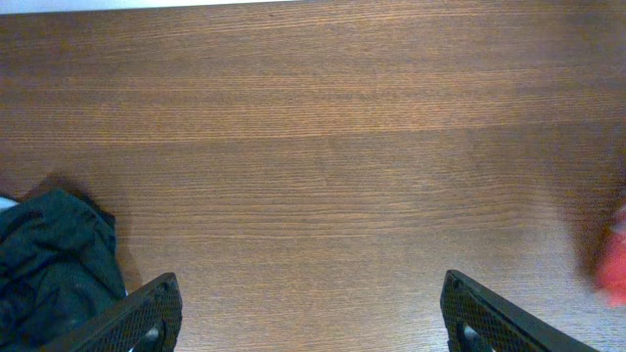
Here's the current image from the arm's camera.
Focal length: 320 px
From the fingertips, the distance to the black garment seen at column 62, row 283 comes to 12.2 inches.
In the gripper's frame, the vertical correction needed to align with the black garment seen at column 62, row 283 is 5.7 inches down.
